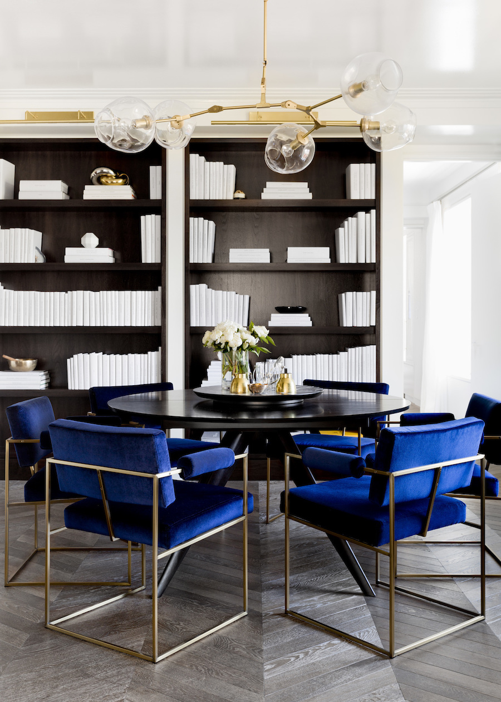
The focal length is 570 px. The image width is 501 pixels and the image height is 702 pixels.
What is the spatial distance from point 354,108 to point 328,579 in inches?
77.9

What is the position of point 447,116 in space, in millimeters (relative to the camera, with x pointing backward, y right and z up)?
(-4348, 1517, 1806)

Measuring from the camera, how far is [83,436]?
75.1 inches

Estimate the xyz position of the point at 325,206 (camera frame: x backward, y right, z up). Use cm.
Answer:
(-434, 58, 111)

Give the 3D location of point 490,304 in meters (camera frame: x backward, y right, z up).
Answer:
(-5.45, 2.31, 0.45)

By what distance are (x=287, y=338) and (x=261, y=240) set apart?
0.84 m

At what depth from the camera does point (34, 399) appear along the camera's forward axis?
2.83m

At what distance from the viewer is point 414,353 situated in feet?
28.0

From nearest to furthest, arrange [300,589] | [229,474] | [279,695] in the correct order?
1. [279,695]
2. [300,589]
3. [229,474]

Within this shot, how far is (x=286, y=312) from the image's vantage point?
4477 mm

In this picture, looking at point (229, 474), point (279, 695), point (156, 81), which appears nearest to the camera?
point (279, 695)

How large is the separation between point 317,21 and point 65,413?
341 centimetres

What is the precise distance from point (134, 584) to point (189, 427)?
2.54 feet

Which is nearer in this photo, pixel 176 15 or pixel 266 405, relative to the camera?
pixel 266 405

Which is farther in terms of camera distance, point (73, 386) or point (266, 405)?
point (73, 386)

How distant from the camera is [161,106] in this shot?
2.66 meters

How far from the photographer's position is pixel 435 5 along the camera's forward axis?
3.25 m

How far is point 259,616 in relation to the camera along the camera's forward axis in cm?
222

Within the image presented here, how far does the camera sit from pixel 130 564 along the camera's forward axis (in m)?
2.49

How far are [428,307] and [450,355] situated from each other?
705 mm

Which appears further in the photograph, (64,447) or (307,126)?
(307,126)

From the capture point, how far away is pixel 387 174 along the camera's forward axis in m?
4.52

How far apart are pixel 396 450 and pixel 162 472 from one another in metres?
0.77
